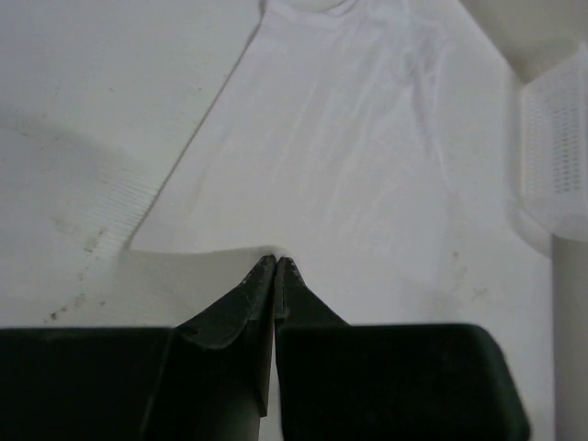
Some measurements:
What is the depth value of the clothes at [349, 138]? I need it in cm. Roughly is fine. 37 centimetres
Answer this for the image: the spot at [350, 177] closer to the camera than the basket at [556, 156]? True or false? true
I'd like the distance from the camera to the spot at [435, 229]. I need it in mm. 448 millimetres
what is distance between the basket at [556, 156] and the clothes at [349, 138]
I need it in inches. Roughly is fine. 19 inches
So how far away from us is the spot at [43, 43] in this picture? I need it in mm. 220 millimetres
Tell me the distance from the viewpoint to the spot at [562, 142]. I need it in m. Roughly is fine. 0.62 metres
